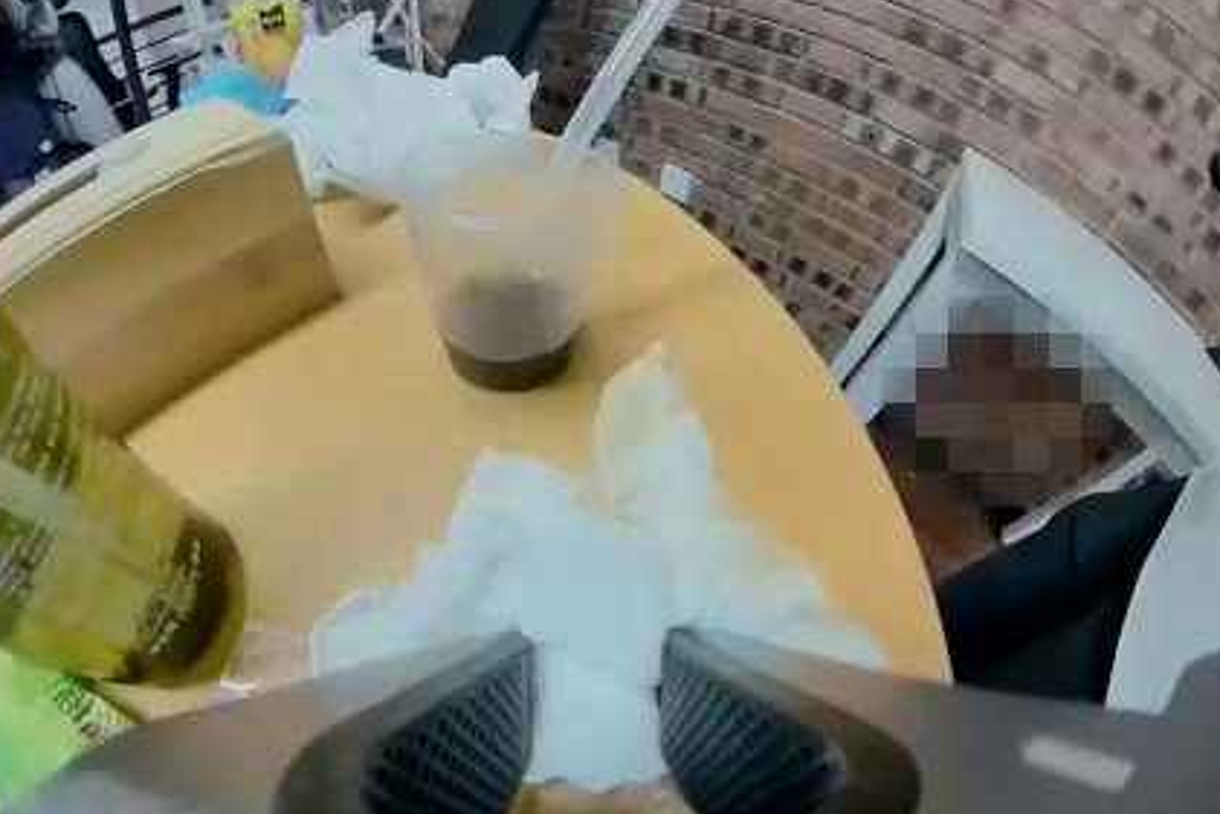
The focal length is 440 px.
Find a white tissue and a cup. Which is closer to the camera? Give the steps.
White tissue: pixel (366, 120), depth ≈ 22.3 cm
Cup: pixel (531, 227), depth ≈ 12.7 cm
Comparison: 12.7 < 22.3
Closer: cup
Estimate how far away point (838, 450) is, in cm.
17.3
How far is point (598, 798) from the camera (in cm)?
9.1
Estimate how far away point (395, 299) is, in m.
0.202
